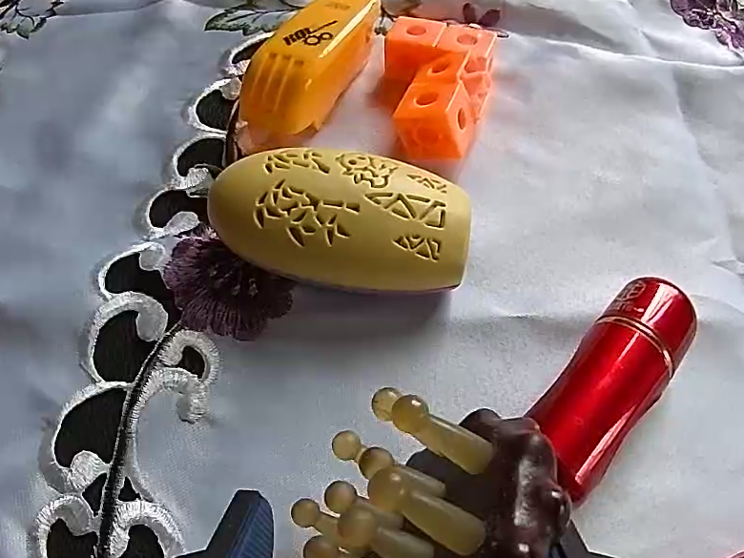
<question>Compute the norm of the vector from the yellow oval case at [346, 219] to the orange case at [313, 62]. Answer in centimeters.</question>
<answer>Around 6.6 cm.</answer>
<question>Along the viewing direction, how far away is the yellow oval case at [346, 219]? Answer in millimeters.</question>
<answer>Around 150 mm.</answer>
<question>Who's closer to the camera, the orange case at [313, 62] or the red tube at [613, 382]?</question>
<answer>The red tube.</answer>
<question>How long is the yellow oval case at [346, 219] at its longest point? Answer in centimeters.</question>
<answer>Around 7.3 cm.</answer>
